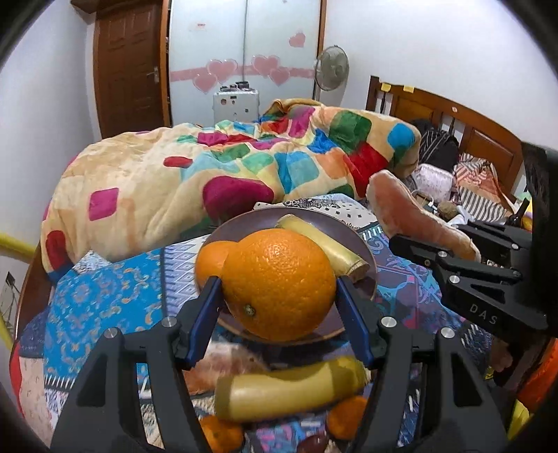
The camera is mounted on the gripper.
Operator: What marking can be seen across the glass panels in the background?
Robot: The glass panels bear a pink horizontal stripe with pink hearts.
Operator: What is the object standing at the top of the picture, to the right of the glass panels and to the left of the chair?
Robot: A small fan
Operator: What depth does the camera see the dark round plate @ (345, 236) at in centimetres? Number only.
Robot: 25.9
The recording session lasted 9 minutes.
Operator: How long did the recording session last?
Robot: 9 minutes
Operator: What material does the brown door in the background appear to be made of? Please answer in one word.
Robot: Wood
